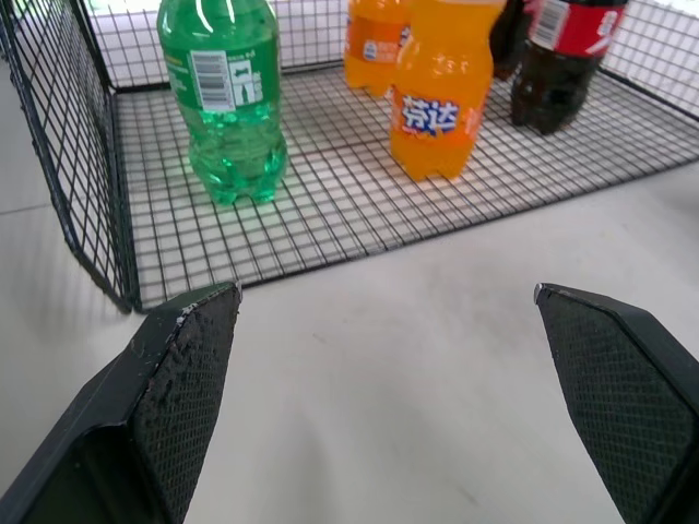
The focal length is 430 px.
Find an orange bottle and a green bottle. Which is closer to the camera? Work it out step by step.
Orange bottle: pixel (442, 73), depth ≈ 25.1 cm
Green bottle: pixel (220, 44), depth ≈ 20.7 cm
Depths: 20.7 < 25.1
Answer: green bottle
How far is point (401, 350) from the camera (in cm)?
20.9
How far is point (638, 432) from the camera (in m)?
0.067
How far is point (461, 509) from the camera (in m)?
0.159
